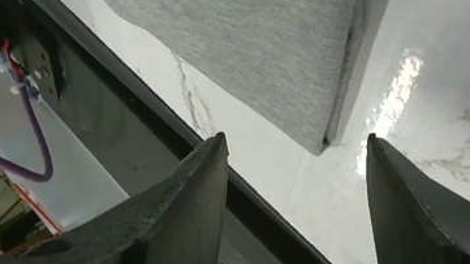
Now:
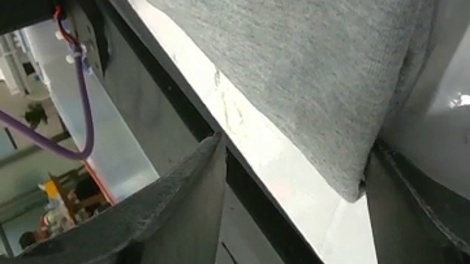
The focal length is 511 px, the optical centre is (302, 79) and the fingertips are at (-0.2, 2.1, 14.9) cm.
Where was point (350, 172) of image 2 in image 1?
[318, 126]
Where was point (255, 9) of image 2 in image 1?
[232, 15]
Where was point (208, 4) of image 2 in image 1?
[191, 16]
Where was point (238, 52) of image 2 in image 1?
[216, 52]
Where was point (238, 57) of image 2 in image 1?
[216, 56]
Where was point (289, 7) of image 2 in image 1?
[260, 9]
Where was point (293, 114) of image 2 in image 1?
[265, 93]
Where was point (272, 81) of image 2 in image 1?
[247, 69]
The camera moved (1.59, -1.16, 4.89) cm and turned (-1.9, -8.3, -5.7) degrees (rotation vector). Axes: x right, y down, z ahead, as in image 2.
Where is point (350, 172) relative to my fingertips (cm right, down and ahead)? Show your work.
Same point in image 1: (318, 126)
Lens distortion: small
Corrected for the turn = (318, 126) rotated by (1.9, 8.3, 5.7) degrees = (389, 115)
Disparity in y = 115 - 172 = -57 px
Pixels from centre = 115 - 79 = 36 px
Depth = (focal length × move down - pixels from centre × move ahead) / disparity = (511 × (-1.16) - 36 × 4.89) / (-57) = (-592.76 - 176.04) / (-57) = -768.8 / (-57) = 13.5 cm
Right of the camera = (x - centre x) × depth / focal length = (350 - 302) × 13.5 / 511 = 1.3 cm
Down from the camera = (y - centre y) × depth / focal length = (172 - 79) × 13.5 / 511 = 2.5 cm
From the fingertips = (right, down, depth) - fingertips = (1.3, 2.5, 13.5) - (-0.2, 2.1, 14.9) = (1.5, 0.4, -1.4) cm
Between the fingers? yes
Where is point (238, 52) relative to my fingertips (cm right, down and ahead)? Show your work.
Same point in image 1: (216, 52)
Lens distortion: small
Corrected for the turn = (216, 52) rotated by (1.9, 8.3, 5.7) degrees = (294, 31)
Disparity in x = 294 - 238 = 56 px
Pixels from centre = 294 - 302 = -8 px
Depth = (focal length × move right - pixels from centre × move ahead) / disparity = (511 × 1.59 - (-8) × 4.89) / 56 = (812.49 - (-39.12)) / 56 = 851.61 / 56 = 15.2 cm
Right of the camera = (x - centre x) × depth / focal length = (238 - 302) × 15.2 / 511 = -1.9 cm
Down from the camera = (y - centre y) × depth / focal length = (52 - 79) × 15.2 / 511 = -0.8 cm
From the fingertips = (right, down, depth) - fingertips = (-1.9, -0.8, 15.2) - (-0.2, 2.1, 14.9) = (-1.7, -2.9, 0.3) cm
Between the fingers? no
